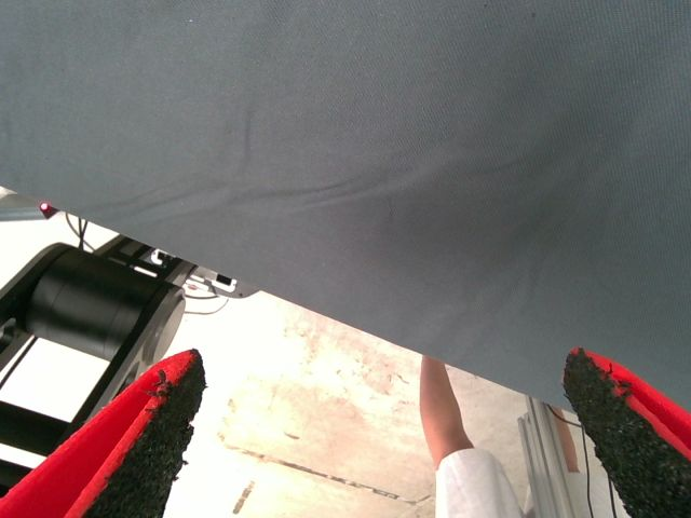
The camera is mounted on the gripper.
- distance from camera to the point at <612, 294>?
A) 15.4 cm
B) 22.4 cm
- B
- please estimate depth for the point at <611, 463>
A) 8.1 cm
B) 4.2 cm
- A
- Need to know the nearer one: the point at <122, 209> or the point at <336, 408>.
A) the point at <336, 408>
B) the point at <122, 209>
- B
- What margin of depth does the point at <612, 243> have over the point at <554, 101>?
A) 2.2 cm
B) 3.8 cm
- B
